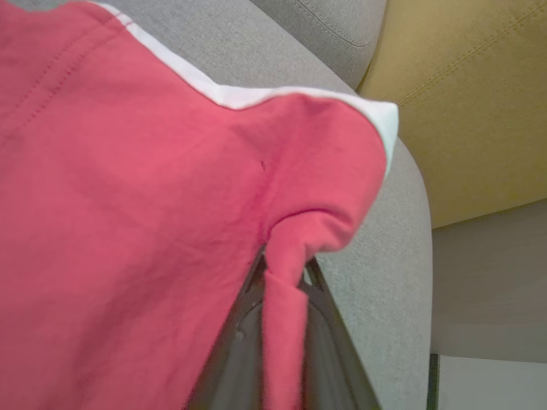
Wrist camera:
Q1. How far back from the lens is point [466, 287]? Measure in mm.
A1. 471 mm, roughly.

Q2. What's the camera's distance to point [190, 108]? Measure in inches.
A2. That's 6.7 in.

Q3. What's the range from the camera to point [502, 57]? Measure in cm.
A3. About 29.4 cm.

